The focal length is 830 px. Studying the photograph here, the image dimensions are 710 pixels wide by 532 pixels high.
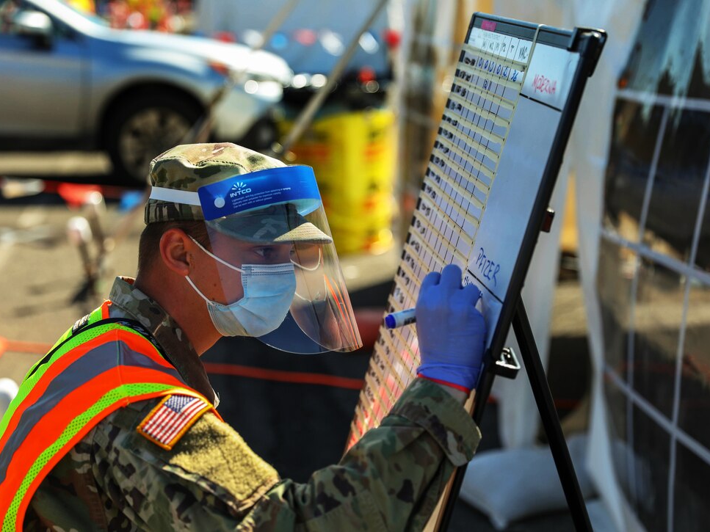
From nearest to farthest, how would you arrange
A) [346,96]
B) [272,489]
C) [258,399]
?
[272,489], [258,399], [346,96]

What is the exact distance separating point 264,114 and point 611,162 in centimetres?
585

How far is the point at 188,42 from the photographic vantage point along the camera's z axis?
8284 millimetres

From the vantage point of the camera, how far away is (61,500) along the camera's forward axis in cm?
133

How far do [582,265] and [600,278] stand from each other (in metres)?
0.09

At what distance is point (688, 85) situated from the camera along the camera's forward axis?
2.38 metres

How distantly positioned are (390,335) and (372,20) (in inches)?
90.9

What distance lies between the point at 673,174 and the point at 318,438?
2.02 meters

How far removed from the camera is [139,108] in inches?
311

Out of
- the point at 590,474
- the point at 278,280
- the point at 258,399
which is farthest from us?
the point at 258,399

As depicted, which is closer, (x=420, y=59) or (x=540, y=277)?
(x=540, y=277)

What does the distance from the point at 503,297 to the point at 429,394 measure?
0.64ft

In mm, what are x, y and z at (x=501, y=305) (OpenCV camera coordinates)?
(235, 64, 1332)

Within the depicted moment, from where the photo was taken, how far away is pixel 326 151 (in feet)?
19.8

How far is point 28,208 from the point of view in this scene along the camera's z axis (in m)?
7.41

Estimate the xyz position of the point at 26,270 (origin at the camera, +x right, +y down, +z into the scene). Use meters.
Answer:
(-2.32, 0.03, 5.94)

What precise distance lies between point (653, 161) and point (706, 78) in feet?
1.15

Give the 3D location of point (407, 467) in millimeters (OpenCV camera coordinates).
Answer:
(78, 304, 1254)

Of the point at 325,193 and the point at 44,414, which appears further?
the point at 325,193

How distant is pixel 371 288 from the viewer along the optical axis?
18.8 ft

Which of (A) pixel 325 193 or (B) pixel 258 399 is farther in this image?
(A) pixel 325 193

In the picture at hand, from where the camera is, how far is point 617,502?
3.01m

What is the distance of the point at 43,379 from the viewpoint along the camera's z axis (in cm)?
143
